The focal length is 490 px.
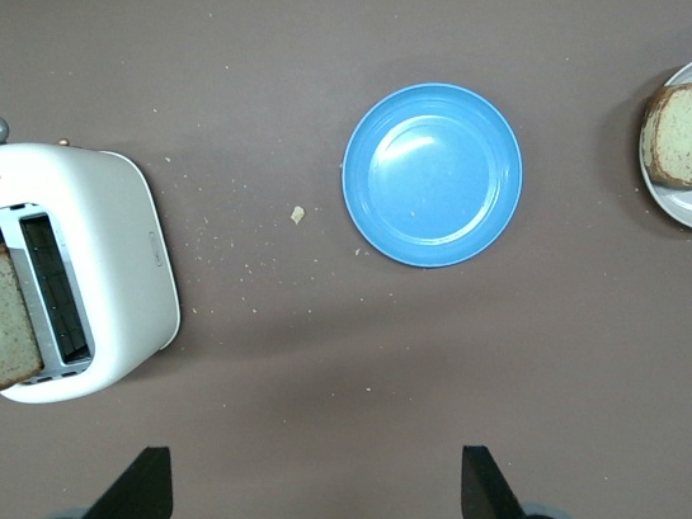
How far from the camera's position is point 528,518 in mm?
107

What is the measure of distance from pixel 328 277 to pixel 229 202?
0.142 m

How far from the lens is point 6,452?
598 mm

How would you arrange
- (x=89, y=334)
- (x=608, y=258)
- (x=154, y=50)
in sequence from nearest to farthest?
(x=89, y=334)
(x=154, y=50)
(x=608, y=258)

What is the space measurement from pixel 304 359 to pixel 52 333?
26.9 centimetres

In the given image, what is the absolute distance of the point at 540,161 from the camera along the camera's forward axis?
56.3 centimetres

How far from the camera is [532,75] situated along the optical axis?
55.1cm

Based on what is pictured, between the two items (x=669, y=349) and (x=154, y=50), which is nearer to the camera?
(x=154, y=50)

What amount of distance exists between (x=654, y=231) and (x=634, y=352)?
0.484 feet

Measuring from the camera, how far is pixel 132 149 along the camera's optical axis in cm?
55.5

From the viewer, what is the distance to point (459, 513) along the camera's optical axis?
614mm

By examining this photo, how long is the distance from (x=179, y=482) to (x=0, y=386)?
301 millimetres

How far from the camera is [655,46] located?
0.549 metres

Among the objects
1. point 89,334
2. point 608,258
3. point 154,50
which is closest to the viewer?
point 89,334

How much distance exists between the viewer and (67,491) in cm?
60.5

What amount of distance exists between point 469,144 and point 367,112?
4.67 inches

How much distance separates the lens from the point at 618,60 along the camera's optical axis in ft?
1.806

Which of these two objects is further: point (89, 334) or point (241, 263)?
point (241, 263)

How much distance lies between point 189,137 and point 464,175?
311 mm

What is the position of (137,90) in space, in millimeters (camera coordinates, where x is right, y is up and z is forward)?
(-230, 187, 547)

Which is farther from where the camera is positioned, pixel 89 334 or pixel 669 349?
pixel 669 349

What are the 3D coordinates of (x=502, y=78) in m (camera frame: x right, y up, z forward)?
(0.175, 0.203, 0.551)

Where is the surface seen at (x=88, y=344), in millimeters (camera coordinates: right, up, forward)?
(-231, -76, 438)
